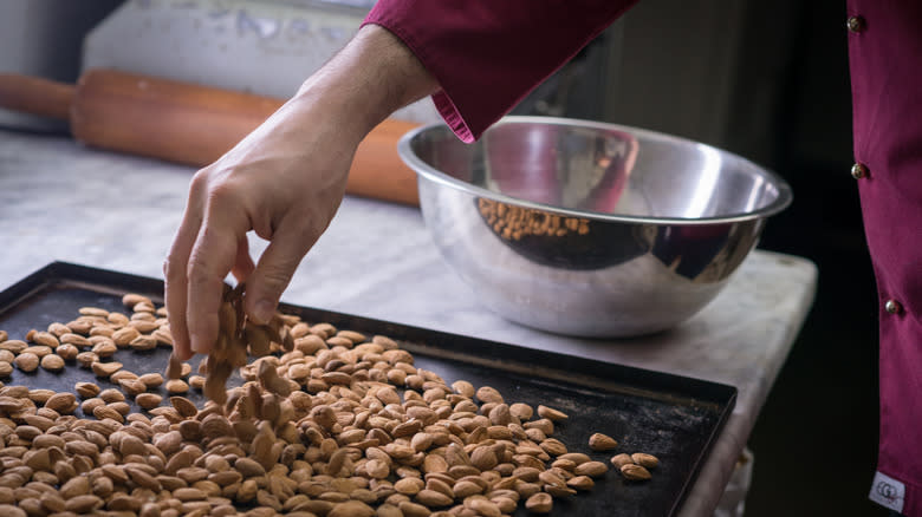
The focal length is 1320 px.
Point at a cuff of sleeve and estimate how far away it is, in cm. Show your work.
Position in the image: (427, 63)
Opposite edges: (372, 8), (473, 142)
Size in the image = √((473 - 372)² + (142 - 8)²) = 168 px
Physical size ≈ 12.1 cm
Distance from the camera = focal length × physical size / size in the image = 1320 × 12.1 / 168 = 95.1 cm
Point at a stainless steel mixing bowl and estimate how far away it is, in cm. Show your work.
Position in the image: (590, 220)
Opposite edges: (420, 198), (757, 237)
Size in the image = √((757 - 420)² + (237 - 198)²) = 339 px
Physical size ≈ 27.4 cm
Distance from the camera = focal length × physical size / size in the image = 1320 × 27.4 / 339 = 106.7 cm
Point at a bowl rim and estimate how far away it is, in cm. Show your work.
Position in the image: (592, 215)
Opposite edges: (397, 151), (791, 197)
Size in the image = √((791 - 397)² + (197 - 151)²) = 397 px
Physical size ≈ 31.9 cm
Distance from the camera = focal length × physical size / size in the image = 1320 × 31.9 / 397 = 106.1 cm
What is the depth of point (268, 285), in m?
0.86
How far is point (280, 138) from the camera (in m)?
0.85
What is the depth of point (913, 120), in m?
0.89
